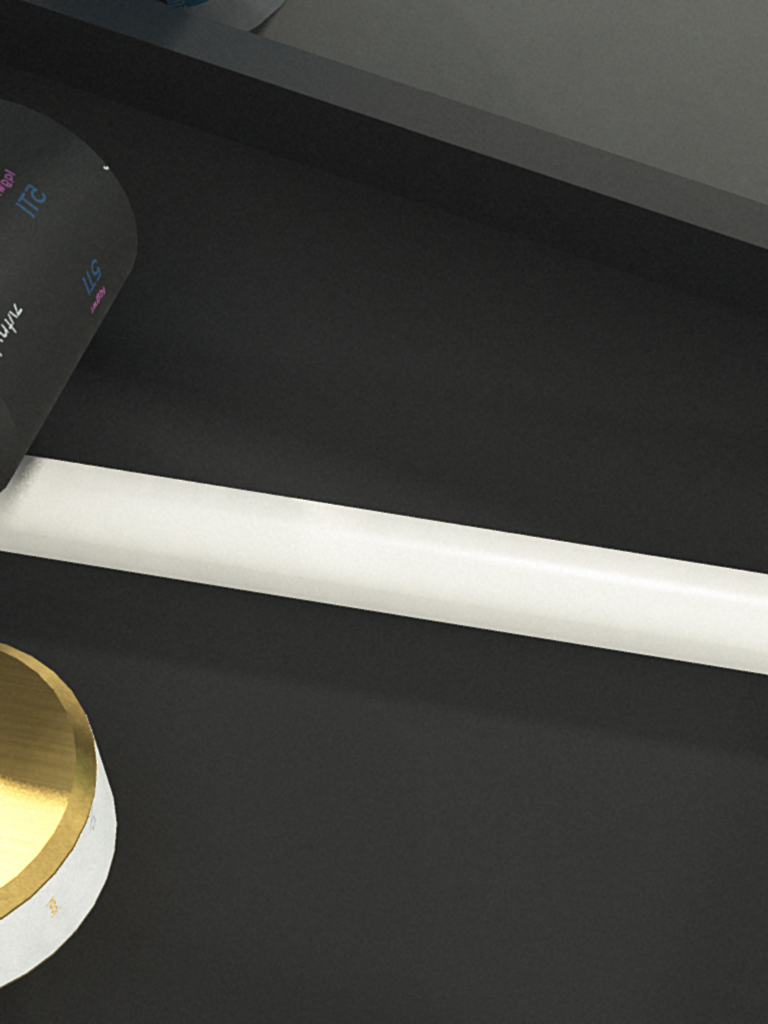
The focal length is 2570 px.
What distance is pixel (83, 754) from the camera at?
A) 31.1 cm B) 58.6 cm
B
Find the depth of pixel (767, 771).
A) 22.7 cm B) 38.6 cm C) 65.7 cm D) 13.3 cm
C
Looking at this photo, what's the depth of pixel (162, 205)?
A) 278.7 cm B) 567.3 cm C) 67.3 cm D) 136.9 cm
C
